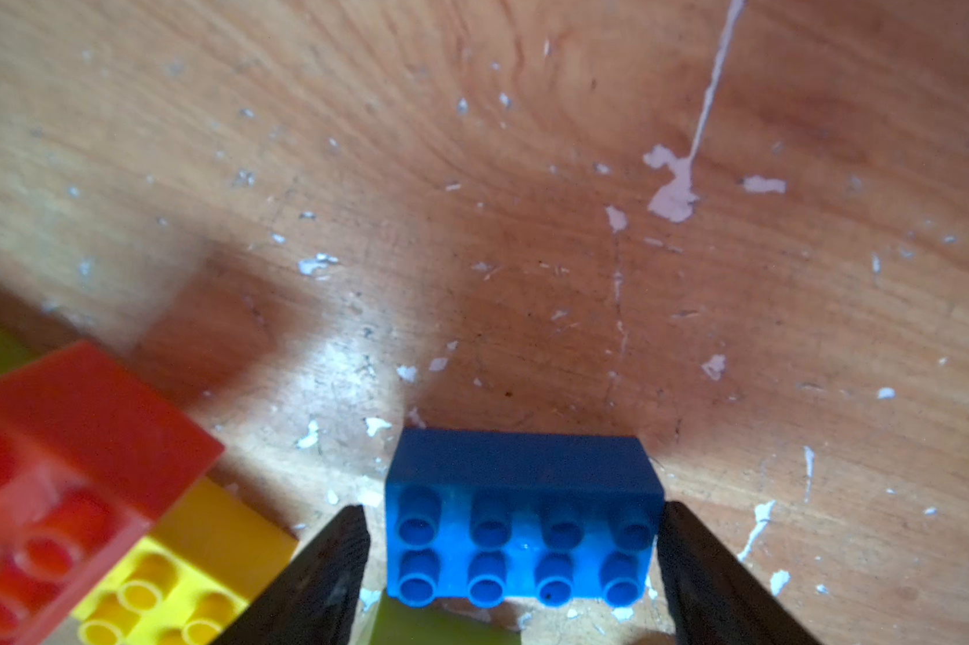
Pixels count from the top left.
> What is the distance between the camera and the blue studded plastic brick? Measure in mm.
around 90 mm
> How far above or below the gripper's pointing line is the blue studded plastic brick in the wrist camera image? Measure in mm.
7 mm up
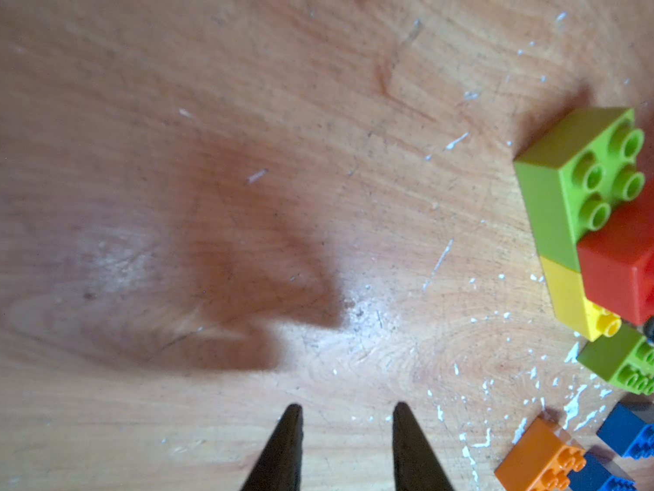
> What is the distance between the camera and the orange brick @ (547, 454)? Measure in mm.
around 180 mm
> How far above or below the gripper's pointing line is the orange brick @ (547, 454) in the wrist camera image? Measure in mm.
97 mm down
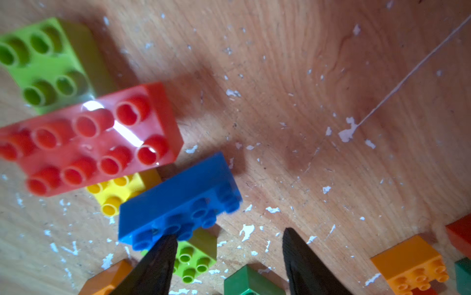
> What is the distance between the camera and the lime brick @ (51, 59)? Measure in mm.
around 72 mm
> How far above or below the gripper's pointing line is the blue lego brick @ (180, 206) in the wrist camera image? Measure in mm.
20 mm up
